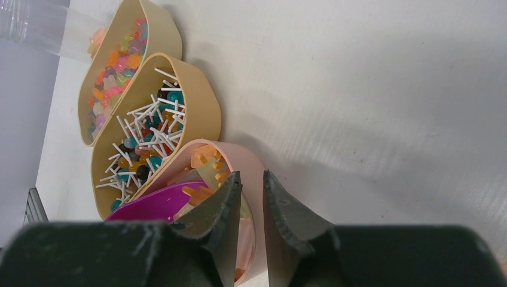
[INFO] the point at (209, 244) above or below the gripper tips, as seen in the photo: below
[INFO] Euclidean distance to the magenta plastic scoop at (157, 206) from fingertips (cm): 10.7
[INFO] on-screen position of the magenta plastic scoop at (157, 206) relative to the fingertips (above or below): below
